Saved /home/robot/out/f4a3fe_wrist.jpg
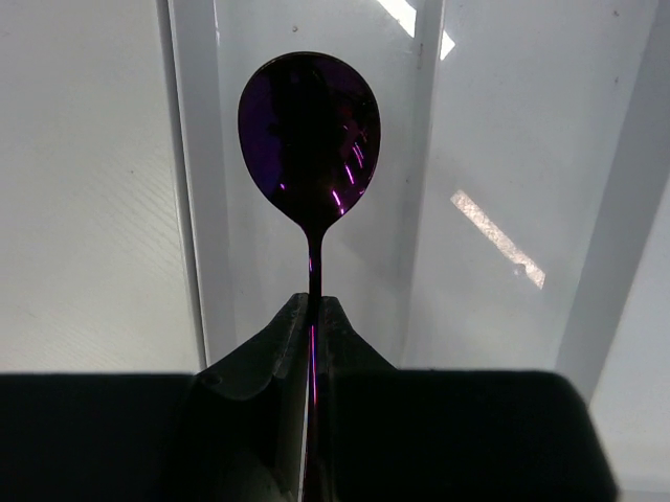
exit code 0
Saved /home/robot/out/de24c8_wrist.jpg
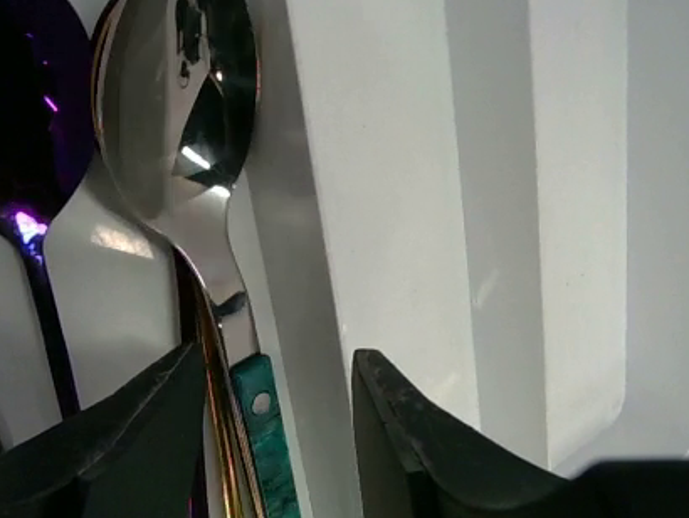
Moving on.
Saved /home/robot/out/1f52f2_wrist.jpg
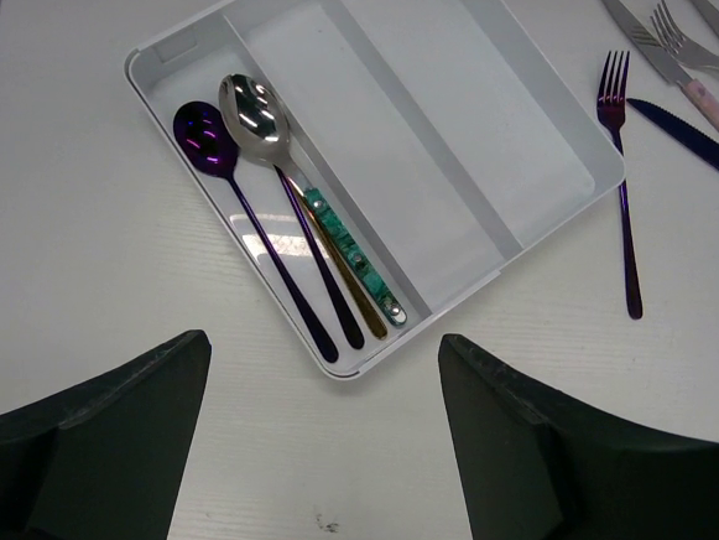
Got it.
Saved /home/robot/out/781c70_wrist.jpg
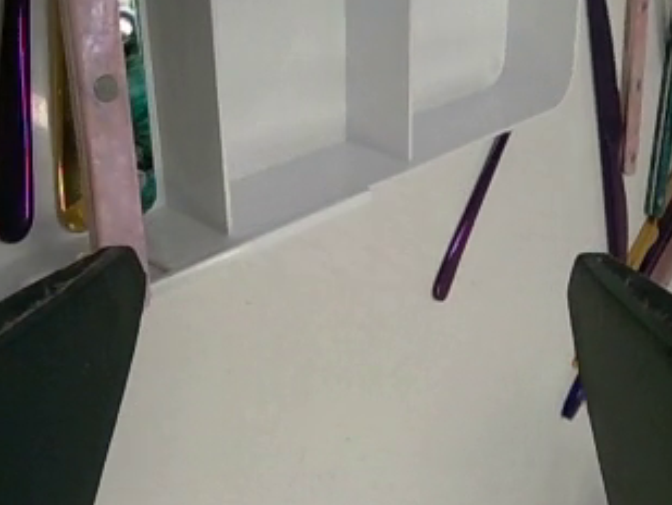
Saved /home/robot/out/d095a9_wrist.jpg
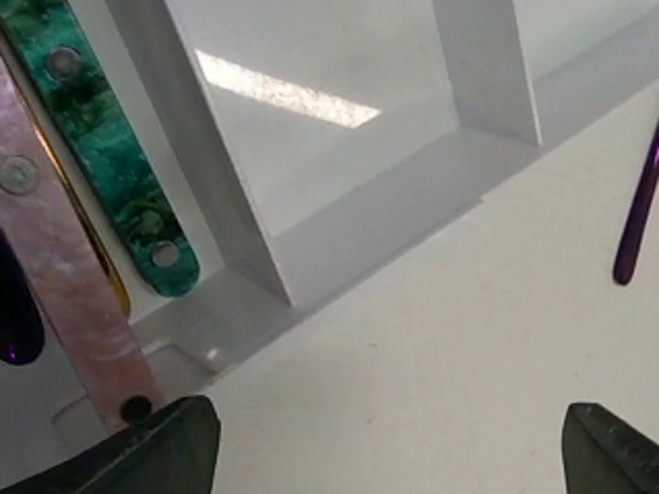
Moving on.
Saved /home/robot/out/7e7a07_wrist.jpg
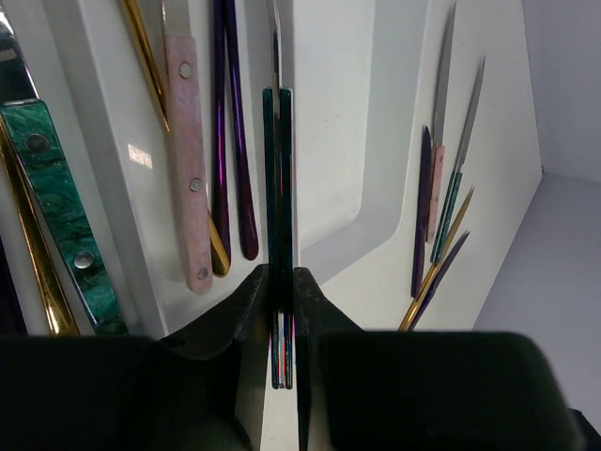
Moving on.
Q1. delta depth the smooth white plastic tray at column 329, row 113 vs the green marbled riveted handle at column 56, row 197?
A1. I'd say 10.3 cm.

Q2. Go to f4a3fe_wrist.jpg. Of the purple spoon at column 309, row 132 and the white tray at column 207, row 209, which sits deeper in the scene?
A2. The white tray is the farther one.

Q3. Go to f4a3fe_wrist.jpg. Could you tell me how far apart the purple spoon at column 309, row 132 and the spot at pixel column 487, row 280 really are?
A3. approx 10.8 cm

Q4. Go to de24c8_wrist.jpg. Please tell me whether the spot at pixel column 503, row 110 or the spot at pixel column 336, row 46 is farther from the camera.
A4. Farther: the spot at pixel column 503, row 110

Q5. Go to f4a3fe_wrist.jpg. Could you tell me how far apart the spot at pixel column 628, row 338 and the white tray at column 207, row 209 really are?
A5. About 20.4 cm.

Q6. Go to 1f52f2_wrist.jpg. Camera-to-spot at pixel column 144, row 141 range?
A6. Estimated at 36.0 cm.

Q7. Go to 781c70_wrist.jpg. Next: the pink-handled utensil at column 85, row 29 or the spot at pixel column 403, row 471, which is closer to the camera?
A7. Looks like the pink-handled utensil at column 85, row 29.

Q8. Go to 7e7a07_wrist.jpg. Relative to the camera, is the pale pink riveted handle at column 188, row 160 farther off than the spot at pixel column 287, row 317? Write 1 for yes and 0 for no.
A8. 1

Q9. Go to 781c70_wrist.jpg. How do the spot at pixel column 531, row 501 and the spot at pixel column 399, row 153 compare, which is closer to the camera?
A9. The spot at pixel column 399, row 153, it seems.

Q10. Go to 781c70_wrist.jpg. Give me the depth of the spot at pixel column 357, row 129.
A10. 31.2 cm or so.

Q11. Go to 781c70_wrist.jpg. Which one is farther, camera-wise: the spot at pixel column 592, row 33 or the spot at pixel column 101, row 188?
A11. That would be the spot at pixel column 592, row 33.

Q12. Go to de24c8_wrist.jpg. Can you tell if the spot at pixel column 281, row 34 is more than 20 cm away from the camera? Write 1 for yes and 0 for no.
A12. 0

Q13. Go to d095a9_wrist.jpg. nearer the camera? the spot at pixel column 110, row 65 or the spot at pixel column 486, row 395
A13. the spot at pixel column 110, row 65

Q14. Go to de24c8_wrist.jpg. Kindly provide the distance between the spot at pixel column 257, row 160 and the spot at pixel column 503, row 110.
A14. They're about 10.4 cm apart.

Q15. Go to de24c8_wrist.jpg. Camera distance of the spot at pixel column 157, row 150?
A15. The camera is 13.2 cm from the spot at pixel column 157, row 150.

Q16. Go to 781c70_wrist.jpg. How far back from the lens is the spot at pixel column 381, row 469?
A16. 41.3 cm or so.

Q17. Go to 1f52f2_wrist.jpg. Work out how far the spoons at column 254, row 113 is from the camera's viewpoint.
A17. Roughly 33.8 cm from the viewpoint.

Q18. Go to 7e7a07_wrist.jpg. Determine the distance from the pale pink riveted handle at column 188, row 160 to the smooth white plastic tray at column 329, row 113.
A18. Around 10.6 cm, point to point.

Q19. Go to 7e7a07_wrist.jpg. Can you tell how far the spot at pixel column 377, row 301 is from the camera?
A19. 38.0 cm.

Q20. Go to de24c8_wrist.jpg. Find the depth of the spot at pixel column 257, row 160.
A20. Looks like 16.6 cm.

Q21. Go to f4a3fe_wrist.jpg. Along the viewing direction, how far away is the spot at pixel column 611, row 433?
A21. Somewhere near 21.2 cm.

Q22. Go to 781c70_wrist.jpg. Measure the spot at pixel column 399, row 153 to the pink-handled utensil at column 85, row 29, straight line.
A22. I'd say 13.7 cm.

